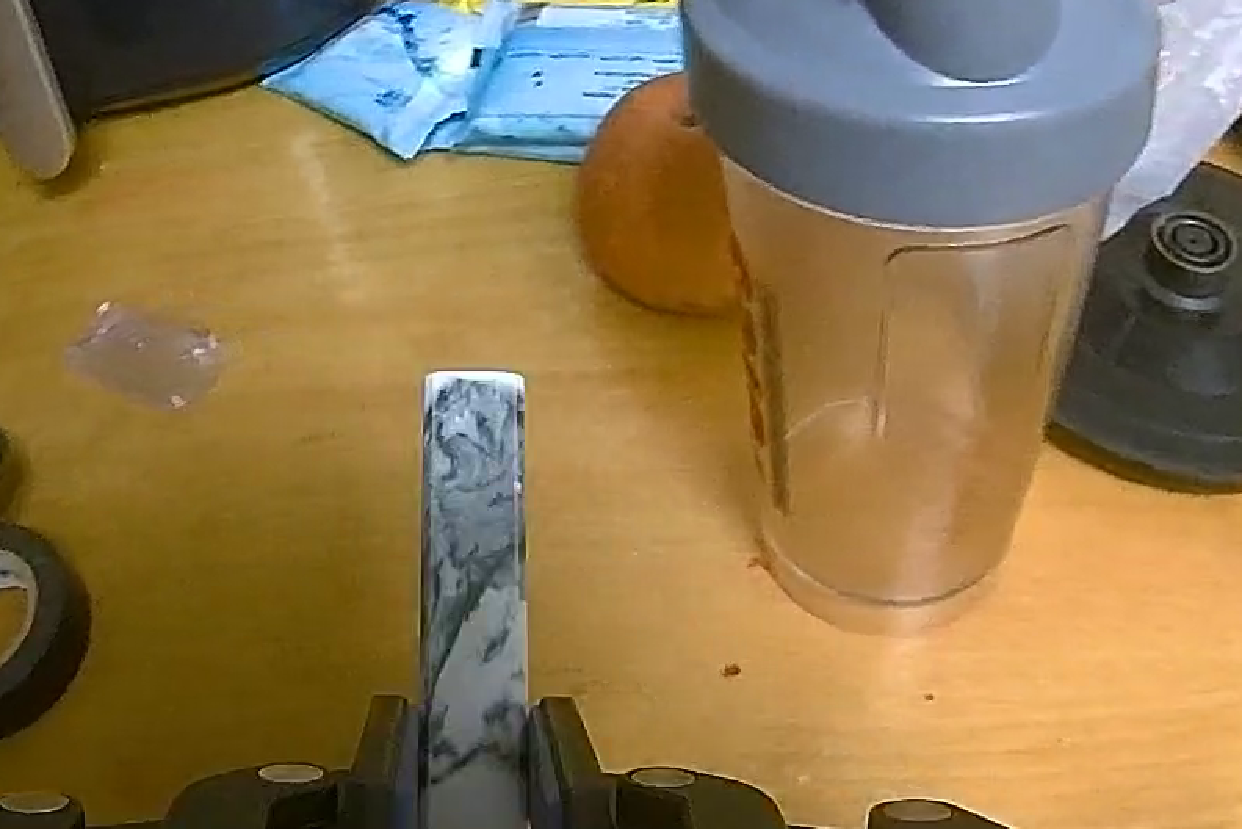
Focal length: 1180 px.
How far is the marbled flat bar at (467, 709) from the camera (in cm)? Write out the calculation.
True span ≈ 1.3 cm
Edge pixels: (417, 710), (528, 709)
Span in pixels = √((528 - 417)² + (710 - 709)²) = 111 px
Depth = focal length × true span / span in pixels = 1180 × 1.3 / 111 = 13.8 cm
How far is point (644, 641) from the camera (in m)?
0.318
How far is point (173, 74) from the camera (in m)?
0.534
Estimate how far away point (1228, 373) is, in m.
0.309
